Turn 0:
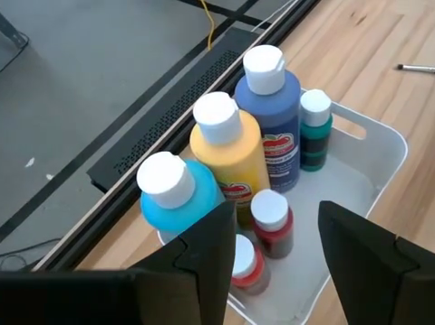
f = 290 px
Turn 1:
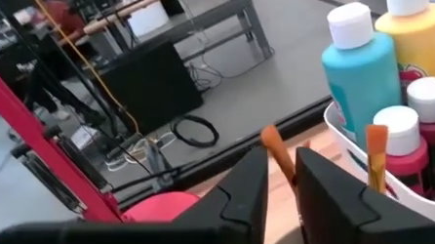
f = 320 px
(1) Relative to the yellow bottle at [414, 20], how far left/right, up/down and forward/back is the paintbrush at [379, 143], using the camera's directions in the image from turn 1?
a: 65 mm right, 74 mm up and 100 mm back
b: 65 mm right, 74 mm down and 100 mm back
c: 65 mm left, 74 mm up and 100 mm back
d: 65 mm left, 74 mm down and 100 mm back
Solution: d
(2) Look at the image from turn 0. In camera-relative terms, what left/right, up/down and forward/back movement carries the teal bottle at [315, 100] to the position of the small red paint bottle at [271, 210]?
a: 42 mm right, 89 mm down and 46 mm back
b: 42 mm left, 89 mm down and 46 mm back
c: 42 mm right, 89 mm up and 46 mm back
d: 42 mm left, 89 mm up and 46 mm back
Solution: b
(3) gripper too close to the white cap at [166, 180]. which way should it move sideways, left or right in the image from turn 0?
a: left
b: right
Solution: b
